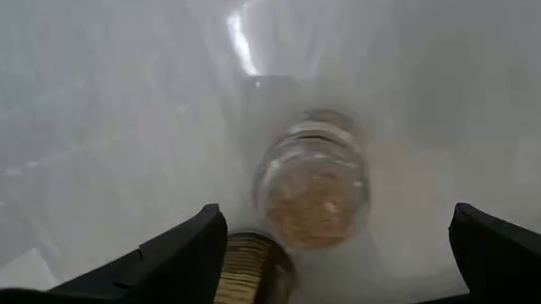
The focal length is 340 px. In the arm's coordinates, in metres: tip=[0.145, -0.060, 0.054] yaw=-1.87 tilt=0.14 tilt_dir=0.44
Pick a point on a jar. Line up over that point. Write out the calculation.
Jar: at (311, 195)
Where the gripper would land: (337, 222)
Offset right in the picture ≈ -0.007 m
Offset up in the picture ≈ 0.012 m
Picture right, in the arm's axes = (cos(yaw), sin(yaw)) = (cos(-1.87), sin(-1.87)) = (-0.295, -0.956)
Picture up, in the arm's axes = (-sin(yaw), cos(yaw)) = (0.956, -0.295)
Move = offset right × picture right + offset up × picture up = -0.007 × (-0.295, -0.956) + 0.012 × (0.956, -0.295) = (0.014, 0.003) m
New position = tip + move = (0.145, -0.060) + (0.014, 0.003) = (0.159, -0.057) m
Length of the move = √(0.014² + 0.003²) = 0.014 m
Lined up already (within 0.02 m)? 0.014 < 0.02, so yes
